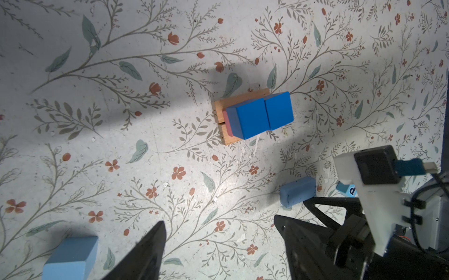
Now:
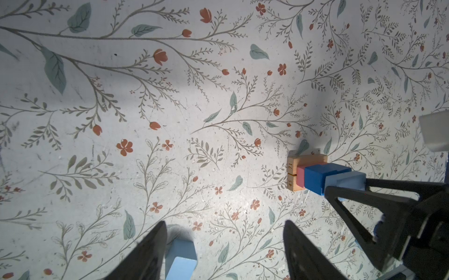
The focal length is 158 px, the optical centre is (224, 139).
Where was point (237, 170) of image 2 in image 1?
[134, 133]
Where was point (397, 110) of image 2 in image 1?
[371, 9]
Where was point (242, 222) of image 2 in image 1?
[166, 198]
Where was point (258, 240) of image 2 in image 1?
[198, 214]
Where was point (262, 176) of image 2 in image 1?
[179, 134]
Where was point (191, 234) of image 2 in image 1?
[90, 228]
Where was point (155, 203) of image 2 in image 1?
[11, 201]
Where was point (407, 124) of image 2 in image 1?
[388, 29]
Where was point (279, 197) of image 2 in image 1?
[214, 157]
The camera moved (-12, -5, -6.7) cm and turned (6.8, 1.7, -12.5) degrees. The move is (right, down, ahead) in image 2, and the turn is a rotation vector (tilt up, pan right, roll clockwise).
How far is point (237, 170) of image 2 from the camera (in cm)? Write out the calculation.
Match in image 1: (134, 133)
Lens distortion: small
With the camera's turn undone = (134, 133) rotated by (-6.8, -1.7, 12.5) degrees = (130, 132)
Shift in x = 130 - 237 = -107 px
Pixels from centre = 130 - 224 = -94 px
Depth = (focal length * move right - pixels from centre * move ahead) / shift = (158 * (-12) - (-94) * (-6.7)) / (-107) = (-1896 - 629.8) / (-107) = -2525.8 / (-107) = 23.6 cm
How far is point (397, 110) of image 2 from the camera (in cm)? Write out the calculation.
Match in image 1: (371, 9)
Lens distortion: small, but non-square pixels can throw off triangulation
Depth ≈ 35.4 cm
